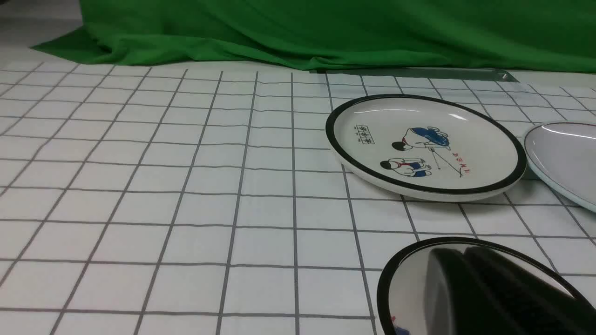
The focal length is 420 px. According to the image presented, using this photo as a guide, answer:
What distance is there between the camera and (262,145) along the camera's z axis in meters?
0.430

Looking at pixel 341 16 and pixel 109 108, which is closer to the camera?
pixel 109 108

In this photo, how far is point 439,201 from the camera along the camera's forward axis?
372mm

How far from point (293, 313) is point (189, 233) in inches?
4.16

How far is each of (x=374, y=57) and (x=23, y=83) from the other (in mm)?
457

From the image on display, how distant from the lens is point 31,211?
0.331m

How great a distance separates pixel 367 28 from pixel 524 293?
563 mm

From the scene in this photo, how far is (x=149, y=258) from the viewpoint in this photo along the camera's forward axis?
0.979 ft

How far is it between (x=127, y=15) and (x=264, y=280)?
46.8 centimetres

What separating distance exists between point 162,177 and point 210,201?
56 millimetres

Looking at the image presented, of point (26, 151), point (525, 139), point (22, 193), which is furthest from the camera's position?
point (525, 139)

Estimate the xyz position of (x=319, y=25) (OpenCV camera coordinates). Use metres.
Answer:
(0.029, -0.210, 0.599)

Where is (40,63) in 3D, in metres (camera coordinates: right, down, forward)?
(-0.345, -0.146, 0.562)

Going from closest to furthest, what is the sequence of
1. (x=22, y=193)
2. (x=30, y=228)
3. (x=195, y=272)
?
(x=195, y=272) < (x=30, y=228) < (x=22, y=193)

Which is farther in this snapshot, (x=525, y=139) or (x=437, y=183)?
(x=525, y=139)

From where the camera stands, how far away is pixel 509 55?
0.631 m

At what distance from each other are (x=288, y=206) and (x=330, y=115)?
14.0 cm

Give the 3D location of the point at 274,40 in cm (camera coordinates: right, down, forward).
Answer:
(-3.5, -19.0, 60.5)

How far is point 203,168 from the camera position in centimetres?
39.1

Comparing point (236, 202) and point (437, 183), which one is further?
point (437, 183)

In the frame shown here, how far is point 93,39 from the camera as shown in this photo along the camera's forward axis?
0.597 meters

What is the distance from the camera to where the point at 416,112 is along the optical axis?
0.489m

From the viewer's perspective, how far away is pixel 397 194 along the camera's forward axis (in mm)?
377
